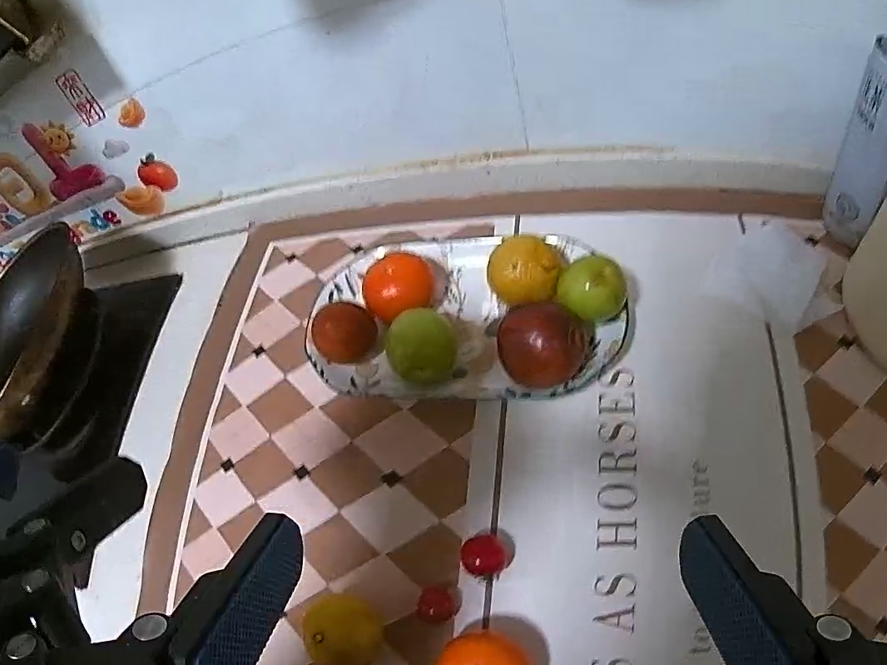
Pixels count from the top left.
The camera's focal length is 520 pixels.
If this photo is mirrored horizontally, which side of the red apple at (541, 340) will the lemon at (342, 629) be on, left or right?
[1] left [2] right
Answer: [2] right
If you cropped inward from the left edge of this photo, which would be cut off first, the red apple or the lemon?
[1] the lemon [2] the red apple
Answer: [1] the lemon
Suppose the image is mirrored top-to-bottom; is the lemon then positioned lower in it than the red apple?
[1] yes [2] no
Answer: [2] no
